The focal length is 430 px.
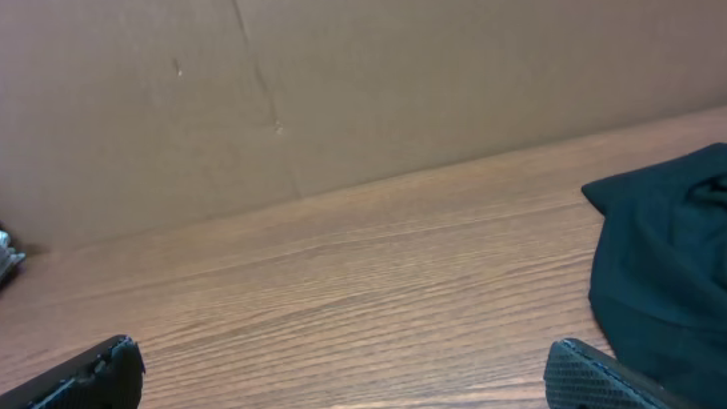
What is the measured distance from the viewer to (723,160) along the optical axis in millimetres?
445

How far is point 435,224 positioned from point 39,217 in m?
0.619

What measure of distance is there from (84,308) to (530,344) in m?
0.498

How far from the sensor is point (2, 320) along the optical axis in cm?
53.1

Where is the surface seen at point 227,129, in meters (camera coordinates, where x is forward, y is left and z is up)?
(0.592, 0.189, 0.104)

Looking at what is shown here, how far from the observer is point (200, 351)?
1.291 feet

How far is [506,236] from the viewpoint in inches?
17.35

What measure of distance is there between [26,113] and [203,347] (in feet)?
1.460

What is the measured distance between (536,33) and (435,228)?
0.282 m

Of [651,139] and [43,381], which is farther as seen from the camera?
[651,139]

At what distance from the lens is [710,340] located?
0.277m

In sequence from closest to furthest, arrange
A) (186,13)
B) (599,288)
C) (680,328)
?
(680,328)
(599,288)
(186,13)

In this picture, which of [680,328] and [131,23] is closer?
[680,328]

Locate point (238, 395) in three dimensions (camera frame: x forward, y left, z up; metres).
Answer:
(0.336, 0.099, -0.150)

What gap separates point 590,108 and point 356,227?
359 mm

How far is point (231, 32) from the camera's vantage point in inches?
20.82

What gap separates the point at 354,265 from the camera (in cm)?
45.7

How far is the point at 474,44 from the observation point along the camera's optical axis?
548 mm

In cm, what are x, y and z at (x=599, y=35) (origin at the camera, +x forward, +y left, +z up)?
(55.0, -29.5, 21.2)

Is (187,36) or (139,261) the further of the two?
(139,261)

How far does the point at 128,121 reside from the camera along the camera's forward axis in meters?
0.581

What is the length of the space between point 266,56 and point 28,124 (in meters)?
0.355

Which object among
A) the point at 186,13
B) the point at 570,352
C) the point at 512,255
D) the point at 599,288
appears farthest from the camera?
the point at 186,13
